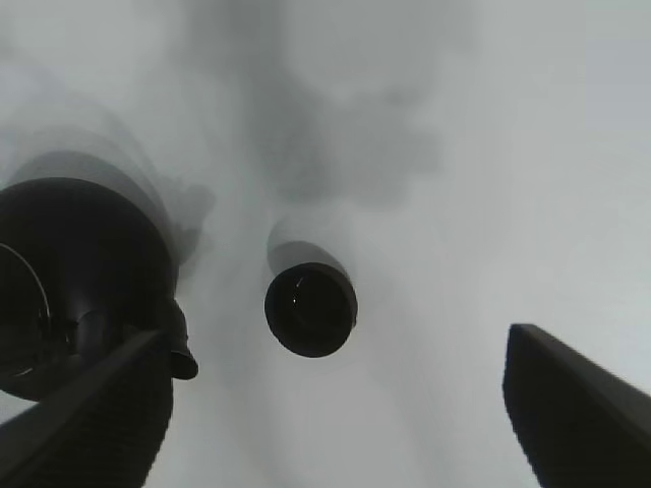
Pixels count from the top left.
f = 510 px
Point to a kettle.
Answer: (71, 276)
Locate the cup with one point.
Answer: (310, 308)
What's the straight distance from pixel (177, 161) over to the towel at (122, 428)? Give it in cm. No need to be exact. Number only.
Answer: Not found.
